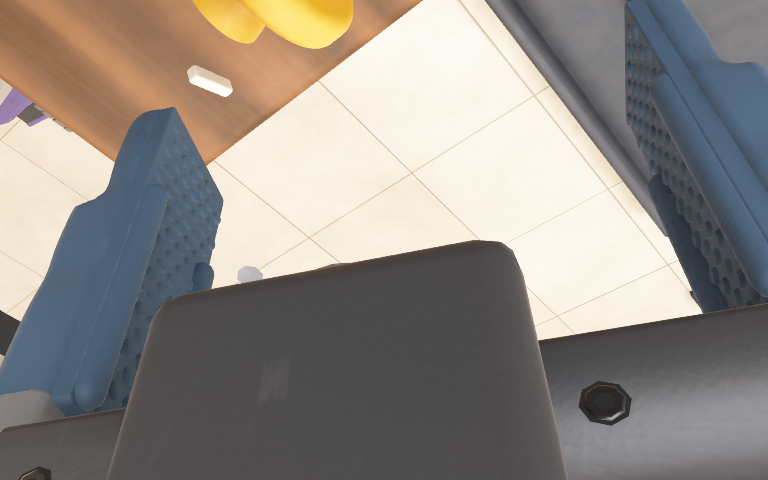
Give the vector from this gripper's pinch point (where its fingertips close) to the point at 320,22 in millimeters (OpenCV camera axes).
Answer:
(-19, -24, 15)

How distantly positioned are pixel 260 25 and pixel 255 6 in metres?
0.025

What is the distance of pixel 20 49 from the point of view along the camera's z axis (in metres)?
0.324

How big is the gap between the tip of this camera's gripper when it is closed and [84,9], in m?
0.217

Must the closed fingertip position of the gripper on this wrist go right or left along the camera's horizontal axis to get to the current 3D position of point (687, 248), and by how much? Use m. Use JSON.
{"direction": "right", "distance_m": 0.047}

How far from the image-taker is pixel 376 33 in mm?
318

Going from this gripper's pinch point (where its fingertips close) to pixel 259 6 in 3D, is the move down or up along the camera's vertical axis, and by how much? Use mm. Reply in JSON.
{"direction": "up", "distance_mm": 25}

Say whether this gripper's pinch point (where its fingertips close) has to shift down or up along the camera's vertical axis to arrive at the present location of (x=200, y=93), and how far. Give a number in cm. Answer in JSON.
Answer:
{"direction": "up", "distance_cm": 4.2}

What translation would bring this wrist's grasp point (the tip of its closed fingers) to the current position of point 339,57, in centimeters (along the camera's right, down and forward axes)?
(-2.5, -5.5, 17.0)

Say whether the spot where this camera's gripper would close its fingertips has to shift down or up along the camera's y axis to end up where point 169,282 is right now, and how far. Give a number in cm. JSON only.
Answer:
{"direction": "down", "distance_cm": 3.6}

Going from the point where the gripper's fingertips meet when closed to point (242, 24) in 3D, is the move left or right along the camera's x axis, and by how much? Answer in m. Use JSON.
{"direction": "left", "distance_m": 0.040}

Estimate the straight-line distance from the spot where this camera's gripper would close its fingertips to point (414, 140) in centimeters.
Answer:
129.7

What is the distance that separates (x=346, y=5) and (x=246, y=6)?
33mm

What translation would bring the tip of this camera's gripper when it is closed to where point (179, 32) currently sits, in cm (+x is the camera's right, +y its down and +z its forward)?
(-9.6, -6.4, 16.1)

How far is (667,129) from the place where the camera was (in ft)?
0.375

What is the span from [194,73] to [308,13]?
0.058 meters

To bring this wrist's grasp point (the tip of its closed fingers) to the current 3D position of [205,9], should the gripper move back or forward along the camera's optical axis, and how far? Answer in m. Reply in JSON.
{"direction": "forward", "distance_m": 0.022}

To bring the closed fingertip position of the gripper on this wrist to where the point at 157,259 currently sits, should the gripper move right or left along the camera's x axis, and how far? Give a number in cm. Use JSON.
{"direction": "left", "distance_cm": 4.6}

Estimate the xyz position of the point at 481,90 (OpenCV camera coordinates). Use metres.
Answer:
(0.187, -0.286, 1.357)

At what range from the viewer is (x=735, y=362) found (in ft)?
0.221
